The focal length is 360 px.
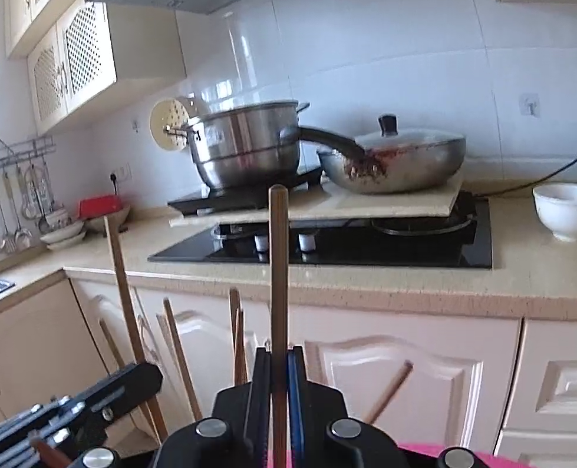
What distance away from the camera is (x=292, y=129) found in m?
0.45

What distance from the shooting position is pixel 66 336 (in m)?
1.00

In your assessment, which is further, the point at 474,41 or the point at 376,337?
the point at 474,41

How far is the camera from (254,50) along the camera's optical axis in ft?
3.57

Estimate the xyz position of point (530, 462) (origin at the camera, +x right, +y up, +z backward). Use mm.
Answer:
(430, -385, -434)

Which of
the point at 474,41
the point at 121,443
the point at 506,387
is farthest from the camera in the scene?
the point at 121,443

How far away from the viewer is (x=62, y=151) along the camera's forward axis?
1491 millimetres

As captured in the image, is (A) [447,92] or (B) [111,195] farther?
(B) [111,195]

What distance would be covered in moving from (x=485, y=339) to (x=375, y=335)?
169mm

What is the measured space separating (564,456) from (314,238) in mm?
620

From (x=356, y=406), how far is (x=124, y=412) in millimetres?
547

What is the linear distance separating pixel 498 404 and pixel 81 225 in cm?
158.8

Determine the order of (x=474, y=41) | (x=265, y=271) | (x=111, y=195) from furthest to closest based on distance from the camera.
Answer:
(x=111, y=195)
(x=474, y=41)
(x=265, y=271)

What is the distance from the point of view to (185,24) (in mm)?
1176

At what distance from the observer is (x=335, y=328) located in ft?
1.82

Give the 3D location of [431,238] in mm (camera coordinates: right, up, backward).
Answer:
(256, -5, -619)

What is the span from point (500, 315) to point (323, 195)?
1.575ft

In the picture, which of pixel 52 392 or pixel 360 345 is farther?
pixel 52 392

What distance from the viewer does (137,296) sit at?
82.7cm

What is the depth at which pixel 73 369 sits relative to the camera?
1012 millimetres

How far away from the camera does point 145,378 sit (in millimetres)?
157

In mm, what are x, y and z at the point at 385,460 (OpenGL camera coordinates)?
(20, -46, -62)

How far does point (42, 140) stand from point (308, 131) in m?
1.55
